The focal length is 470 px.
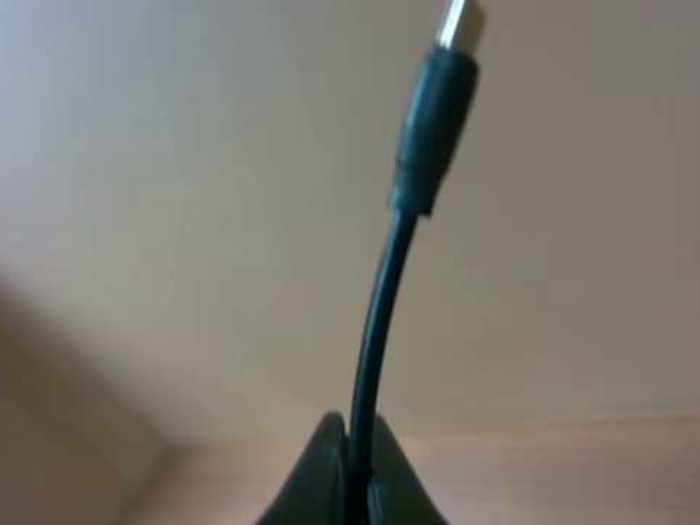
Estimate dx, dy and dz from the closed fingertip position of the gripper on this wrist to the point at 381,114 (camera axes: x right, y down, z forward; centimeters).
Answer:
(2.6, -16.2, 31.2)

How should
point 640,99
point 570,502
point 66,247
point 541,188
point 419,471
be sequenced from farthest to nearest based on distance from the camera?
1. point 66,247
2. point 419,471
3. point 570,502
4. point 541,188
5. point 640,99

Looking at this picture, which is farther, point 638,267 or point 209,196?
point 209,196

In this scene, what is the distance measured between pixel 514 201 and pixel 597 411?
0.293m

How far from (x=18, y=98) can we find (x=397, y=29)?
457mm

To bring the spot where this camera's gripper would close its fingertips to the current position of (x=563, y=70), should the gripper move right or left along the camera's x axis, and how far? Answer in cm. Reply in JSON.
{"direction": "right", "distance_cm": 15.4}

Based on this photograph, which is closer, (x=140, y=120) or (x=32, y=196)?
(x=140, y=120)

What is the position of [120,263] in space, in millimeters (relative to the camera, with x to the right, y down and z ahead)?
(-328, 1, 677)

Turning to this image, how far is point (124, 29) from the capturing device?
1.447 ft

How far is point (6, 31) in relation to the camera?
0.490 meters

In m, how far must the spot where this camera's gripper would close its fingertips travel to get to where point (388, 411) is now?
0.615

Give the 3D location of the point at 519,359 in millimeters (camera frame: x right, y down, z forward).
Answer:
(192, 109, 530)

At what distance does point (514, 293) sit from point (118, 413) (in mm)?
911

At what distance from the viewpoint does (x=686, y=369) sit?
46.4 centimetres

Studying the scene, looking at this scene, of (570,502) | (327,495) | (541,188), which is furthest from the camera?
(570,502)

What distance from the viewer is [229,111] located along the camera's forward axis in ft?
1.501

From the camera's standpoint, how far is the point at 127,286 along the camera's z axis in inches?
27.93

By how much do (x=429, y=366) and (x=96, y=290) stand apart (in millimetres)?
527

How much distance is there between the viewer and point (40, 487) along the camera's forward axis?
87.9 cm

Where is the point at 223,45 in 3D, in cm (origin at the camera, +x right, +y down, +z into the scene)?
(-11.2, -19.2, 41.8)

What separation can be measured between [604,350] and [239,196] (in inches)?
16.49

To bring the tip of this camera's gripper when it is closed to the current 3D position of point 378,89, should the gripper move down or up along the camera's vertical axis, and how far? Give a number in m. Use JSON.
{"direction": "up", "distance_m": 0.179}

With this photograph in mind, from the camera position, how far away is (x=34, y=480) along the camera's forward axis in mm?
874

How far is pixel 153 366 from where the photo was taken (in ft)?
2.756

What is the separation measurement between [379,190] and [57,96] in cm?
37.6

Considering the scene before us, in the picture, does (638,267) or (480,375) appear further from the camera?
(480,375)

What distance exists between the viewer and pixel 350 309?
22.54 inches
